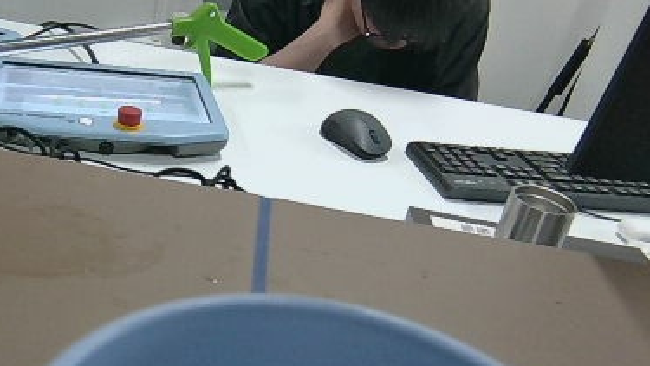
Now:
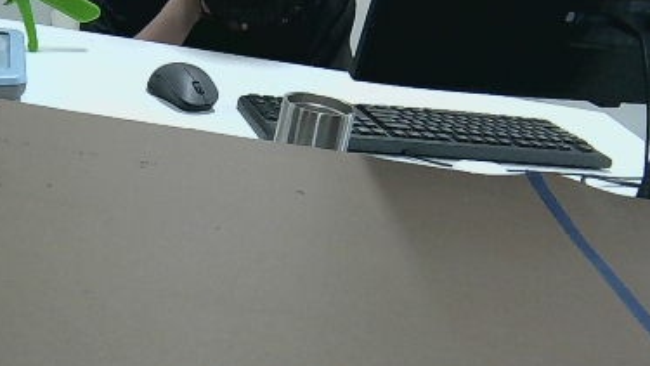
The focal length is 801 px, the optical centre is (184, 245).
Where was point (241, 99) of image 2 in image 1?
[411, 145]
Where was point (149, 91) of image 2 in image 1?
[324, 134]
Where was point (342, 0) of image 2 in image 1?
[477, 24]
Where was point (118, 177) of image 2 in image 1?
[412, 291]
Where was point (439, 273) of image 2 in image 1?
out of view
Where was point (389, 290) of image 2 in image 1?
out of view
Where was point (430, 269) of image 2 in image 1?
out of view
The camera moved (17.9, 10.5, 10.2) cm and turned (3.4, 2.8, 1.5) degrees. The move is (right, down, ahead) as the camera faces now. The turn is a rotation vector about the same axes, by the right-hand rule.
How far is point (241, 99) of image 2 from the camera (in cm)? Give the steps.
In image 1: (411, 145)
Lens distortion: small
Corrected for the turn = (411, 145) rotated by (-3.4, -2.8, -1.5) degrees = (366, 189)
Parallax in x = 366 - 241 = 125 px
Pixels from centre = 366 - 184 = 182 px
Depth = (focal length * move right - pixels from centre * move ahead) / parallax = (801 * 17.9 - 182 * 10.2) / 125 = (14337.9 - 1856.4) / 125 = 12481.5 / 125 = 99.9 cm
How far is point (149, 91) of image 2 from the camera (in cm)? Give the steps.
In image 1: (324, 134)
Lens distortion: small
Corrected for the turn = (324, 134) rotated by (-3.4, -2.8, -1.5) degrees = (281, 180)
Parallax in x = 281 - 149 = 132 px
Pixels from centre = 281 - 184 = 97 px
Depth = (focal length * move right - pixels from centre * move ahead) / parallax = (801 * 17.9 - 97 * 10.2) / 132 = (14337.9 - 989.4) / 132 = 13348.5 / 132 = 101.1 cm
